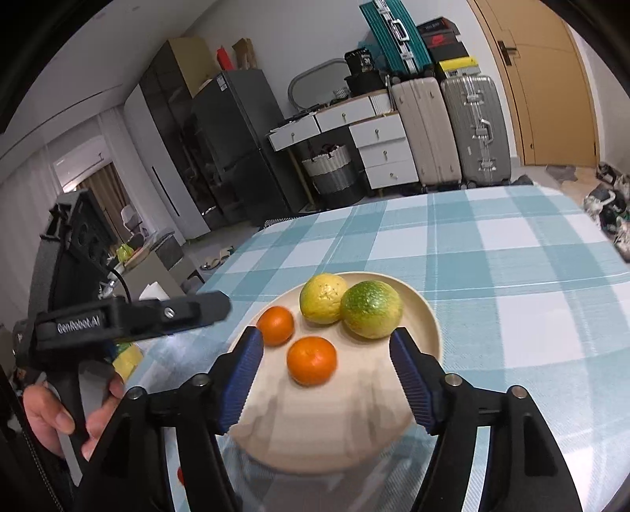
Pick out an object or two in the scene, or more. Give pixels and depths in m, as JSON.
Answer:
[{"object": "dark fridge", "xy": [236, 150], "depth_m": 1.960}]

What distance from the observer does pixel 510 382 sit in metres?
0.125

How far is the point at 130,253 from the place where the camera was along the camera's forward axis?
3.542 feet

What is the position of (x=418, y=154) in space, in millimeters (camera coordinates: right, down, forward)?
(613, -781, 1386)

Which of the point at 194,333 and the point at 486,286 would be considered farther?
the point at 194,333

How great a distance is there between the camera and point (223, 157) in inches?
82.06

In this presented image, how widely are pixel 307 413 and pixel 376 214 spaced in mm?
354

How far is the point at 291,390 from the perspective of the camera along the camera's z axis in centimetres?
19.5

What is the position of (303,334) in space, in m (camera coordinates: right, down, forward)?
(-0.024, 0.064, 0.243)

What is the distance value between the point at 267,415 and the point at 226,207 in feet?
9.520

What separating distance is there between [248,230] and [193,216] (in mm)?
1164

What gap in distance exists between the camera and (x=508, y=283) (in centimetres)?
19.4

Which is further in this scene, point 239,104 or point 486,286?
point 239,104

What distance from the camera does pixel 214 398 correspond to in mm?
68

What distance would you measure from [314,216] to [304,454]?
47.0cm

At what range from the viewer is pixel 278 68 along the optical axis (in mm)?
1723

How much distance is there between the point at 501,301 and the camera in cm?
18.3

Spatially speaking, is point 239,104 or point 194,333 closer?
point 194,333
